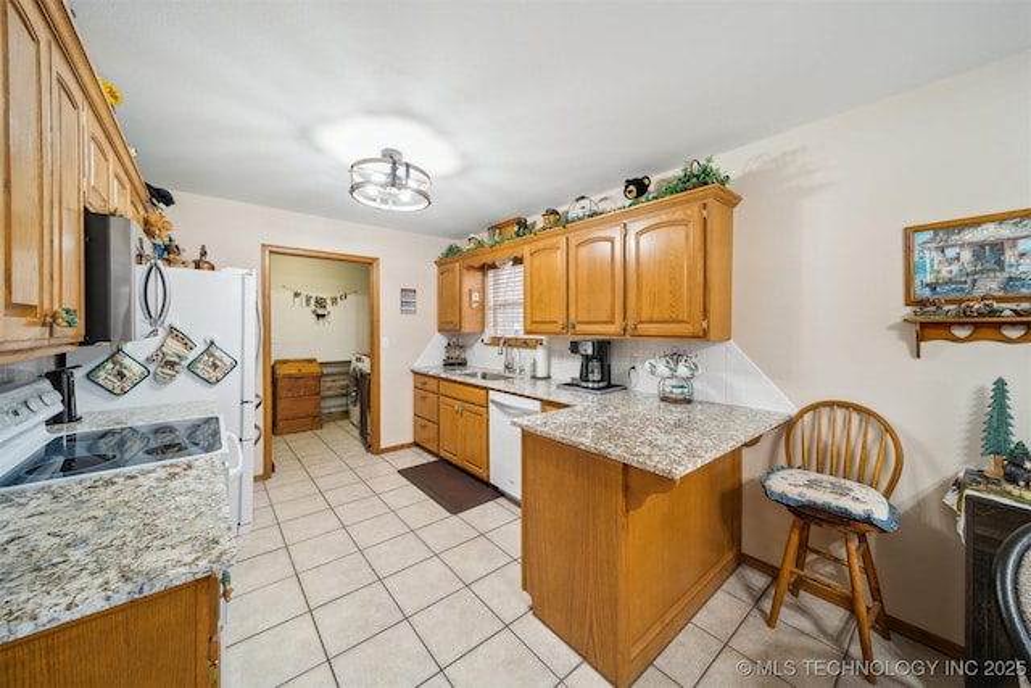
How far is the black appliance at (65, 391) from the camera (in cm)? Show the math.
Endpoints: (59, 367), (65, 424)
Physical size ~ 27.4 cm
Size in the image = sqrt((65 - 59)**2 + (424 - 367)**2) = 57 px
Focal length ~ 370 px
Depth = focal length * physical size / size in the image = 370 * 27.4 / 57 = 177.9 cm
